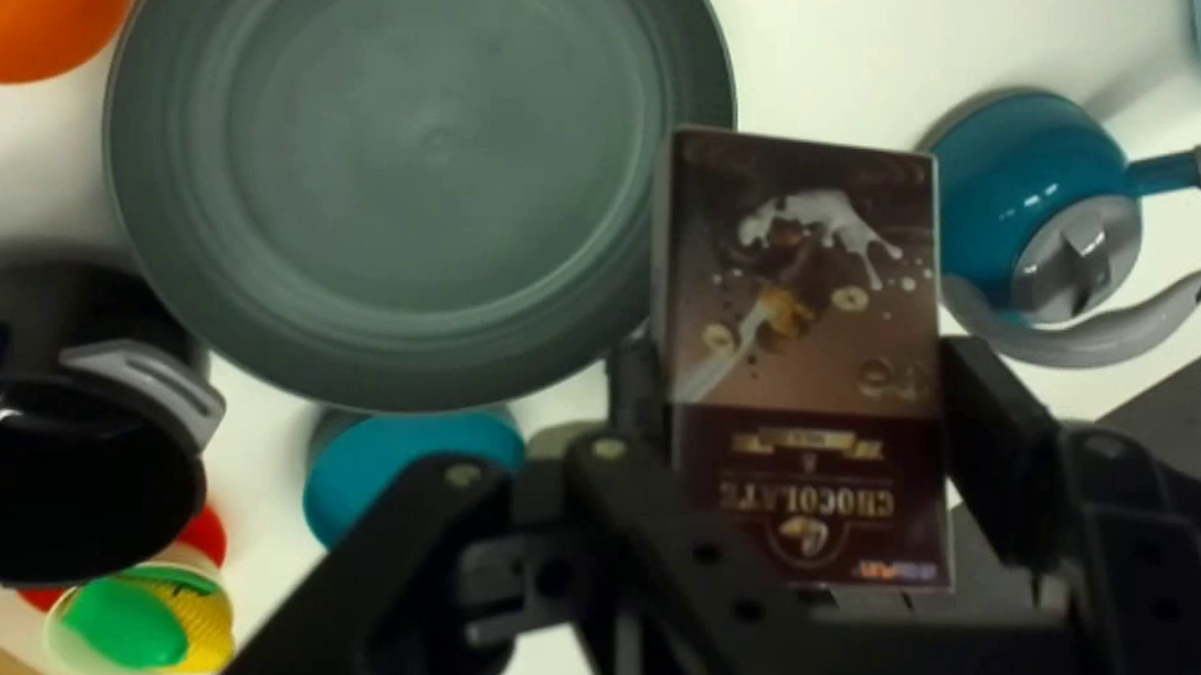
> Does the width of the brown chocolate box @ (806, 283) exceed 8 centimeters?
nope
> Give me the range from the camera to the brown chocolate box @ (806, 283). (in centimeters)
around 15.2 centimeters
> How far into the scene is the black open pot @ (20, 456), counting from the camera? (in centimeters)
around 42.4 centimeters
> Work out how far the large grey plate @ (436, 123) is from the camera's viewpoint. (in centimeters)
around 42.2 centimeters
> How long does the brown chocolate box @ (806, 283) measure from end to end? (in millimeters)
around 70 millimeters
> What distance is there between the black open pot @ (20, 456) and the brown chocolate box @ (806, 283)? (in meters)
around 0.404 meters
